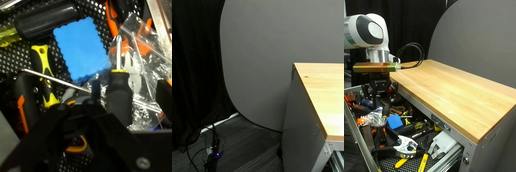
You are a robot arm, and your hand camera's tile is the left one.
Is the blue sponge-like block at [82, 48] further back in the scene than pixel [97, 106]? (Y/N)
Y.
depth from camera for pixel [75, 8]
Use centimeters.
20.6
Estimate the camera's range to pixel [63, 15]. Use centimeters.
20.7
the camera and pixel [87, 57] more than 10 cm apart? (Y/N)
Y.
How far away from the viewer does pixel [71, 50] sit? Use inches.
7.8
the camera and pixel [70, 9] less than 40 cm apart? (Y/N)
Y.
